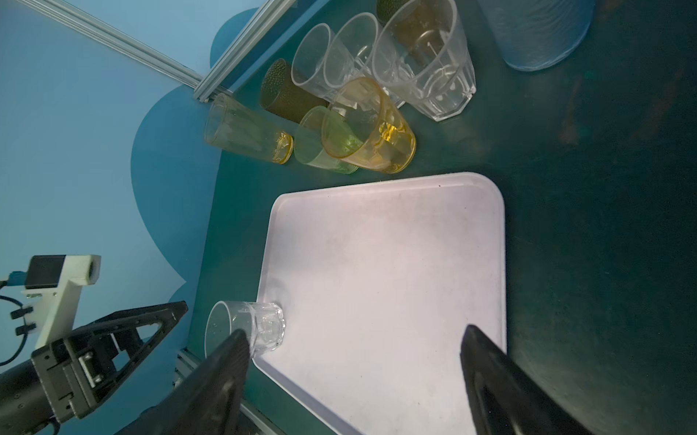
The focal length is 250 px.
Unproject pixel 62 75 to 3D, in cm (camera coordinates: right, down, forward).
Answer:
(-65.8, -30.5, 54.7)

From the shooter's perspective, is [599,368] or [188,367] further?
[188,367]

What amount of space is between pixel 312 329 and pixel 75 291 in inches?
10.23

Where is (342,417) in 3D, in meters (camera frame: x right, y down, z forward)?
(-0.007, 0.218, 0.304)

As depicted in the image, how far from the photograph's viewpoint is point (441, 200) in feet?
0.859

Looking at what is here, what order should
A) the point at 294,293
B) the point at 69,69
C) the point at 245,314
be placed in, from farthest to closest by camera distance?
the point at 69,69 → the point at 294,293 → the point at 245,314

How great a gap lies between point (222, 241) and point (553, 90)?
66.7 centimetres

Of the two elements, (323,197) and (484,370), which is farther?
(323,197)

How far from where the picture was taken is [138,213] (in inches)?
24.92

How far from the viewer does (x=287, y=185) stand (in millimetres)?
471

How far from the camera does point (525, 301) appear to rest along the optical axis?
204 mm

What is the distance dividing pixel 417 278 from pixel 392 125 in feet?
0.500

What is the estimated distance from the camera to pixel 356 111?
0.273 m

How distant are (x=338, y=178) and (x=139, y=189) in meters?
0.585

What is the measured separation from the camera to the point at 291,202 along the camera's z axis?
447 millimetres

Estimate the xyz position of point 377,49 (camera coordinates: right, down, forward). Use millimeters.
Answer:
(30, -162, 241)

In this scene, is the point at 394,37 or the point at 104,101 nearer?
the point at 394,37

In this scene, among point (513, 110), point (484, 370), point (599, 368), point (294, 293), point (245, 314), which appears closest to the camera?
point (484, 370)

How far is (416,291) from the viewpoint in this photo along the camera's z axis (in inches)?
10.49

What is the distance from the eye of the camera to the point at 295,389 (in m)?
0.359

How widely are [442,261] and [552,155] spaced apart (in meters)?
0.128

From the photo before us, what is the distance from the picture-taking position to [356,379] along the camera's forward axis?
0.300m

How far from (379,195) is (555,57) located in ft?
0.682
